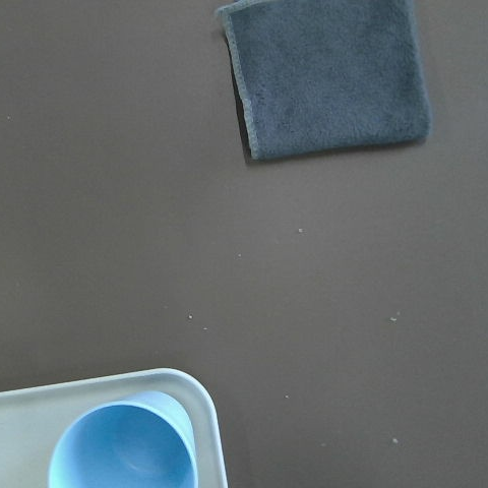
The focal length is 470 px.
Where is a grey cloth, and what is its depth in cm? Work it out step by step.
Position in the image: (328, 71)
Edge pixels: (236, 81), (419, 59)
Apparent size = √((419 - 236)² + (81 - 59)²) = 184 px
Real size ≈ 12.3 cm
Depth = focal length · real size / apparent size = 470 · 12.3 / 184 = 31.4 cm
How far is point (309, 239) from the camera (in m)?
0.321
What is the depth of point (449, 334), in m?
0.305
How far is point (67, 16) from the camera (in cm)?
35.9
